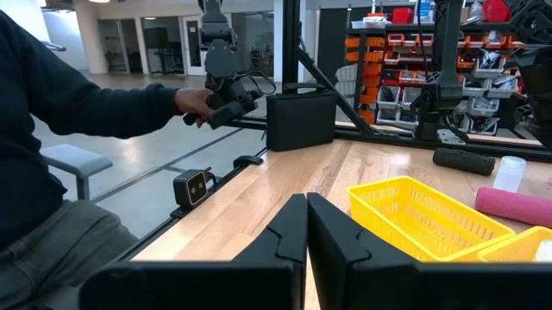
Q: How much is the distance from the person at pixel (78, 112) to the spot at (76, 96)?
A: Around 3.0 centimeters, point to point.
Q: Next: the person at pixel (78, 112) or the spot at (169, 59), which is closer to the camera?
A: The person at pixel (78, 112), by the look of it.
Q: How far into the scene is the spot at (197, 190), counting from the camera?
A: 44.4 centimeters from the camera.
